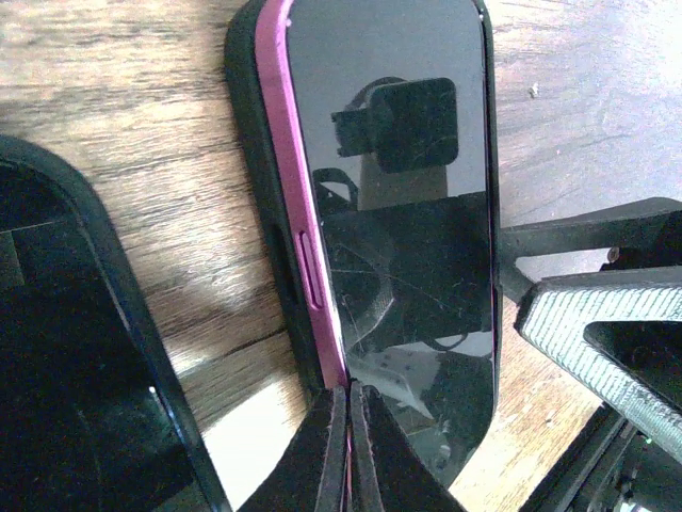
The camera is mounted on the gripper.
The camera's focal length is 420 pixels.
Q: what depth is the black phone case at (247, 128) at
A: Approximately 8.3 cm.
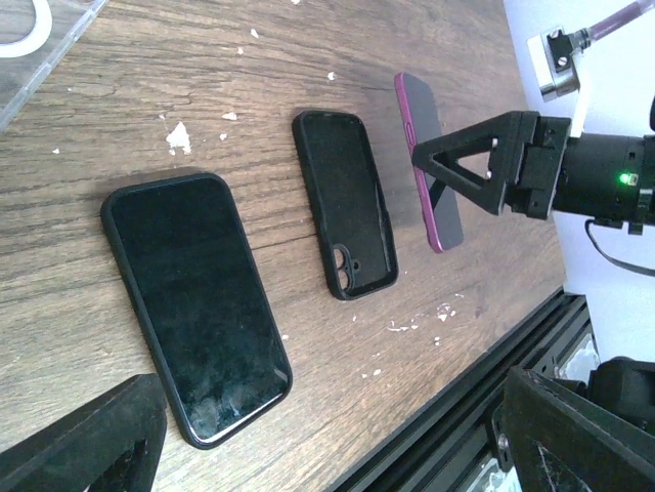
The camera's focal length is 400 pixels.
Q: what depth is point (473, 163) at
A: Approximately 46.1 cm.
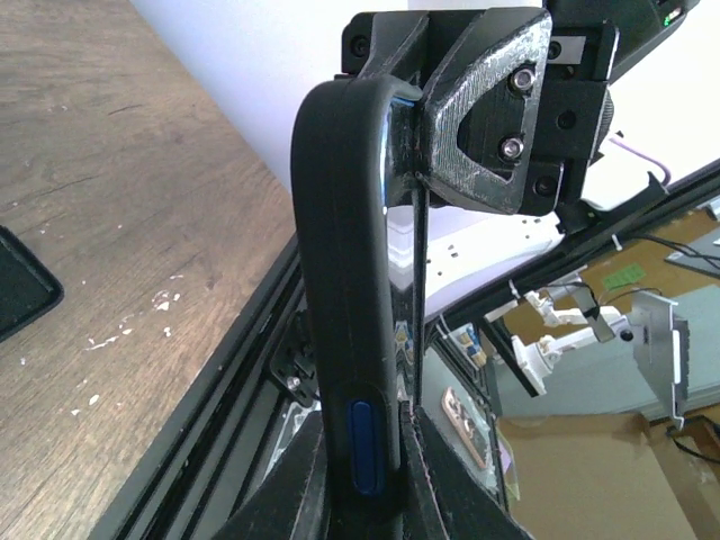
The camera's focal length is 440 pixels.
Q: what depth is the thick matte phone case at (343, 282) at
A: Approximately 5.7 cm.
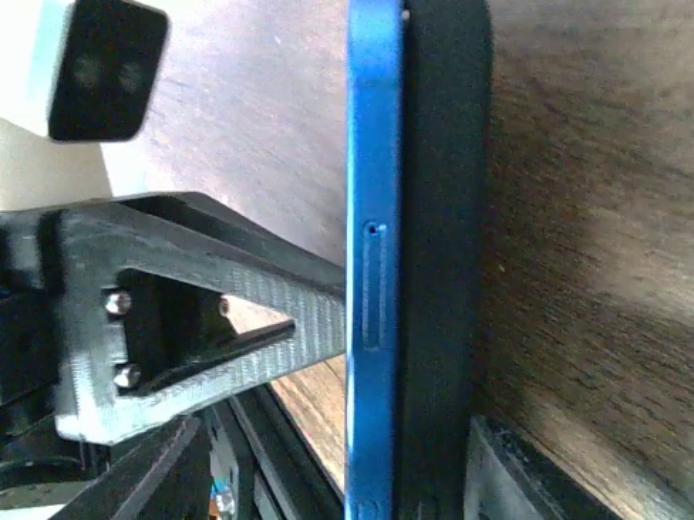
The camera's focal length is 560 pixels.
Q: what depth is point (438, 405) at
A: Approximately 9.2 cm.
